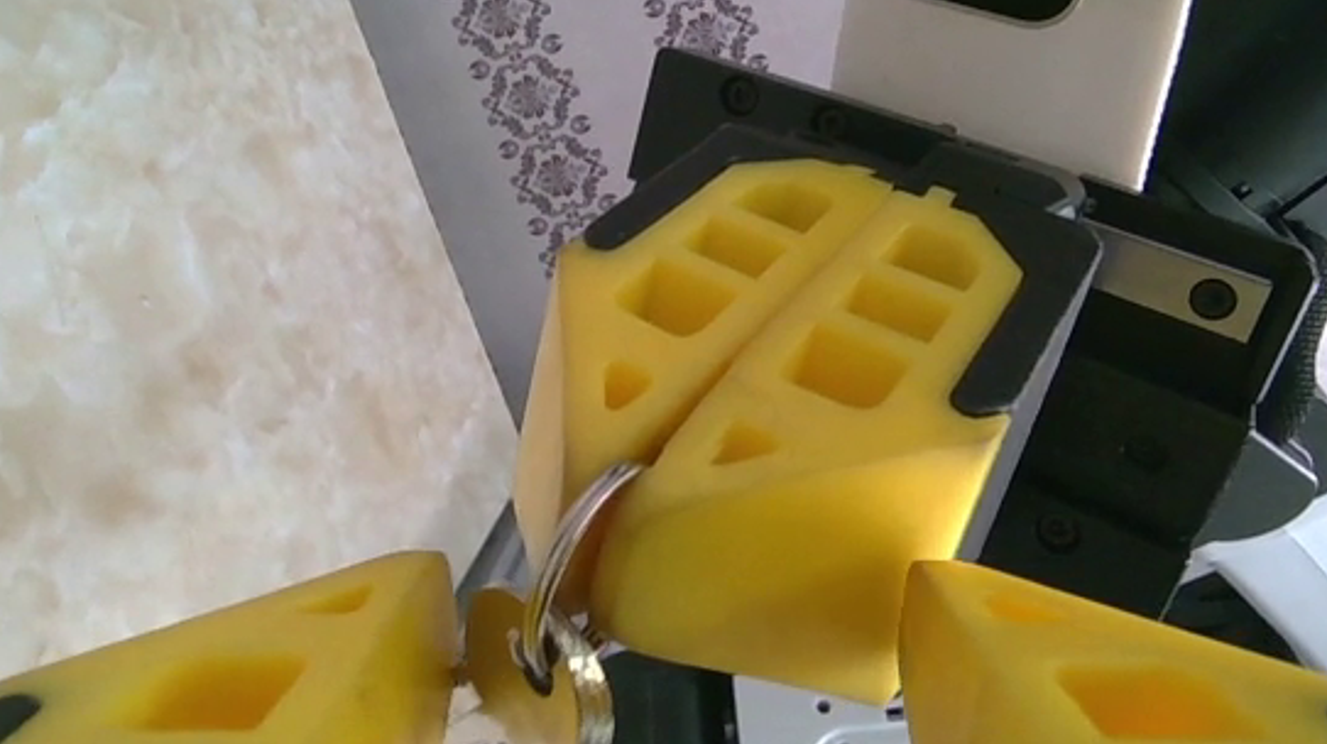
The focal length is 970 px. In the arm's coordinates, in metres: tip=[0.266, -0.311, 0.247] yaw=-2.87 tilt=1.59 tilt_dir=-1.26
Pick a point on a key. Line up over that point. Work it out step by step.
Key: at (554, 728)
Spot straight below the gripper: (680, 604)
Gap right in the picture: about -0.003 m
Gap up in the picture: about -0.014 m
Picture right, in the arm's axes = (cos(yaw), sin(yaw)) = (cos(-2.87), sin(-2.87)) = (-0.963, -0.268)
Picture up, in the arm's axes = (-sin(yaw), cos(yaw)) = (0.268, -0.963)
Move = gap right * picture right + gap up * picture up = -0.003 * (-0.963, -0.268) + (-0.014) * (0.268, -0.963) = (-0.001, 0.014) m
Goal = tip + move = (0.266, -0.311) + (-0.001, 0.014) = (0.265, -0.297) m
Distance to move = sqrt((-0.001)^2 + 0.014^2) = 0.014 m
Lined up already (within 0.02 m)? 0.014 < 0.02, so yes
